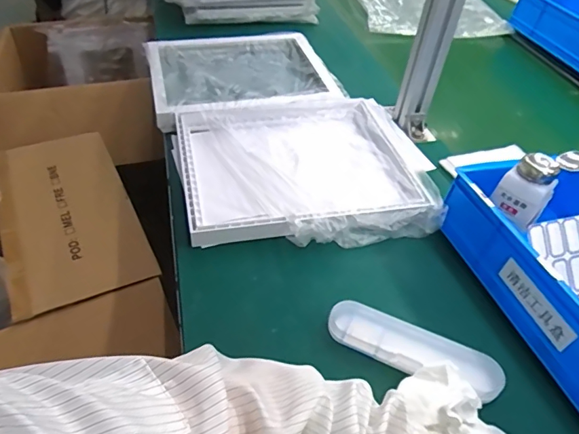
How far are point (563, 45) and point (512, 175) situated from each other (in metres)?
0.63

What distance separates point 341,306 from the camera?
1.687ft

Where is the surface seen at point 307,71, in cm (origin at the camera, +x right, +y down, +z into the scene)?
(3.5, -28.1, 89.8)

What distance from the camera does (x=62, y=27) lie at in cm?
137.7

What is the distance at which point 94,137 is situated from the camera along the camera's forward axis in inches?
35.74

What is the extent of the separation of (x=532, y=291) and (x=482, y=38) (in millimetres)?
801

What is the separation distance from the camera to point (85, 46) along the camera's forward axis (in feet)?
4.41

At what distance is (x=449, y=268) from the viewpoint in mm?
594

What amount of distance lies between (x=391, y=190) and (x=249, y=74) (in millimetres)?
409

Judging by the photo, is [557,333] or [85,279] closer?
[557,333]

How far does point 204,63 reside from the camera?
35.91 inches

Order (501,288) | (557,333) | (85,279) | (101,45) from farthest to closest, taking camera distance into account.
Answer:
(101,45)
(85,279)
(501,288)
(557,333)

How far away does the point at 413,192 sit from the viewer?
2.113ft

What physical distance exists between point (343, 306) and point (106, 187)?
1.692 ft

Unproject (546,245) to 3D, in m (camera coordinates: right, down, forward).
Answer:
(0.283, 0.031, 0.528)

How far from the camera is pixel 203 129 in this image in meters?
0.75

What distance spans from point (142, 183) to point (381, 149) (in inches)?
23.85

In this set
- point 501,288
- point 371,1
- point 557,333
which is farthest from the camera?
point 371,1

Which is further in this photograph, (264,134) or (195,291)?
(264,134)

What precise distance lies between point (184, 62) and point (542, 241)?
0.71 metres

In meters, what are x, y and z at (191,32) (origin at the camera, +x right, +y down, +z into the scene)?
(-0.233, -0.437, 1.085)

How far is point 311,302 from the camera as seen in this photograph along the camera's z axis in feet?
1.76

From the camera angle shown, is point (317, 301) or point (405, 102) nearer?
point (317, 301)
